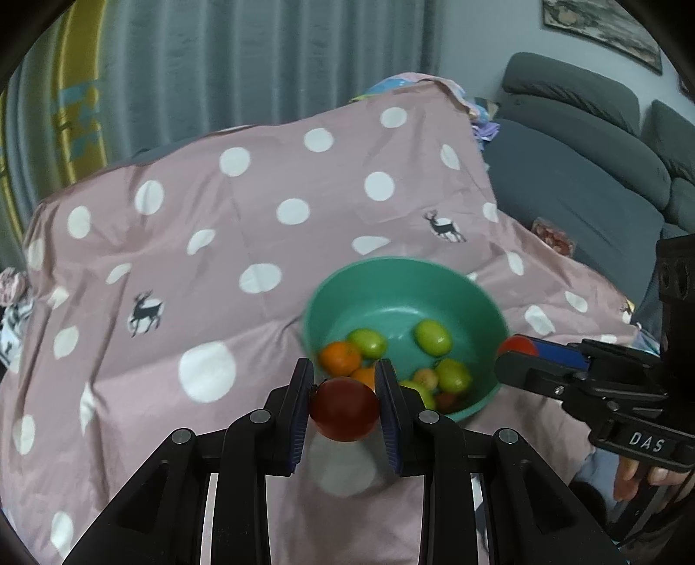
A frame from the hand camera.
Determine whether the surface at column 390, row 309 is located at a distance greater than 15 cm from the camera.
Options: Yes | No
Yes
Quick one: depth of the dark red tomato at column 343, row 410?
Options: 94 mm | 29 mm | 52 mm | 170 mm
94 mm
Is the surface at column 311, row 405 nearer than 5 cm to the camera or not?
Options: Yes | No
No
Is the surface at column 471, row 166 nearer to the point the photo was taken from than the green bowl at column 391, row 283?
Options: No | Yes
No
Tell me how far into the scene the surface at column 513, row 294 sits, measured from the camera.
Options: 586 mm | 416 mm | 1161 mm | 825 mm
416 mm
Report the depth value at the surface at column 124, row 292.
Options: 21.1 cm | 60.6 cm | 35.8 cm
35.8 cm
